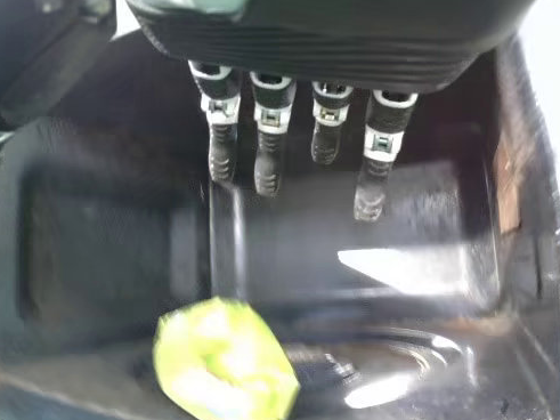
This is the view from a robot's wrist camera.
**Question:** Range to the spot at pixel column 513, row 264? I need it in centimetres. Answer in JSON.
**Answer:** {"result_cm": 24.9}

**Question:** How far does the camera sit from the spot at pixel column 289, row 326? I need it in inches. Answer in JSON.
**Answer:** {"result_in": 17.3}

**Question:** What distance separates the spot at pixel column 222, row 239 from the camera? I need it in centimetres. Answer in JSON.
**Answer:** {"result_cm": 49.3}

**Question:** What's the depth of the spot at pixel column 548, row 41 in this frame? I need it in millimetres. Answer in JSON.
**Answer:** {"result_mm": 135}

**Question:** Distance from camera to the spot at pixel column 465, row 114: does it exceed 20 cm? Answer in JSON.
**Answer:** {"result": true}

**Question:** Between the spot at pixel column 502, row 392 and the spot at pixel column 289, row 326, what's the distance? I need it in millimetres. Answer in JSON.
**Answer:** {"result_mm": 295}

